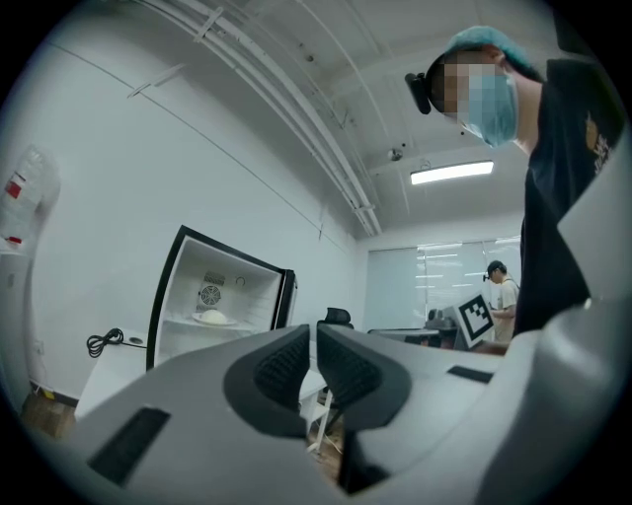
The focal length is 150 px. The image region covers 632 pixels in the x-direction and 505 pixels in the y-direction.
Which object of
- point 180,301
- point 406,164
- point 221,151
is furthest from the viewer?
point 406,164

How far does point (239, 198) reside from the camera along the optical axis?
3.783 feet

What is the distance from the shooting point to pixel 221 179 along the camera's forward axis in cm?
102.1

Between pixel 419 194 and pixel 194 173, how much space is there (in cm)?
358.5

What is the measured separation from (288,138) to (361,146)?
1423mm

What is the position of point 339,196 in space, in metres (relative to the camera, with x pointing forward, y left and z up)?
(2.731, -0.453, 1.059)

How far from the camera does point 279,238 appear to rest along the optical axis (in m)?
1.495

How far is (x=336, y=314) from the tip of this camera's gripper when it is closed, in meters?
1.685

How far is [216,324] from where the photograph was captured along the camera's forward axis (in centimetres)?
40.4

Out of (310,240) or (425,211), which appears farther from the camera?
(425,211)

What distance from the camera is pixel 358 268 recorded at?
295.8 centimetres

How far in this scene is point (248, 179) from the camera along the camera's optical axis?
1.229 metres

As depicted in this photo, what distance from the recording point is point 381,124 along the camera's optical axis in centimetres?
186.3

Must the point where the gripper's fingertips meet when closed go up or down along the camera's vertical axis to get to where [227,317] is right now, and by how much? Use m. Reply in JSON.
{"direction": "down", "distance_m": 0.238}

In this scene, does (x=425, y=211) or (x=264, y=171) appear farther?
(x=425, y=211)

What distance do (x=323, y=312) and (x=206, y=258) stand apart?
174.8cm

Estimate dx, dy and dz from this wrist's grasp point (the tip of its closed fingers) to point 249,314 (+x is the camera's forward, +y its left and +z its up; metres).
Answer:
(0.503, 0.306, -0.227)

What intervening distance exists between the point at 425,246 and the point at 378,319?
1.595 meters

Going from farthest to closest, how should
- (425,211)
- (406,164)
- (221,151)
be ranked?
(425,211)
(406,164)
(221,151)

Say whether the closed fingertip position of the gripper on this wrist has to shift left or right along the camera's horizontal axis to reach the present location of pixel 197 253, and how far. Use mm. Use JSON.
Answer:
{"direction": "left", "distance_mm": 431}

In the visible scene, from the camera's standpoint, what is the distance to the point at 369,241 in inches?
120.43

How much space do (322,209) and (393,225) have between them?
5.490 ft

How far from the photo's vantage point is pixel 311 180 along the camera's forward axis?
6.742 feet

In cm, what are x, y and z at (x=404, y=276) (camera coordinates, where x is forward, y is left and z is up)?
(245.0, -160.6, -44.6)

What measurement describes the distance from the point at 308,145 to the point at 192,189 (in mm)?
1265

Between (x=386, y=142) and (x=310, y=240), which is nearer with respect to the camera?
(x=310, y=240)

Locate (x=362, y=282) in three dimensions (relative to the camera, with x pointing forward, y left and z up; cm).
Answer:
(281.1, -92.7, -59.9)
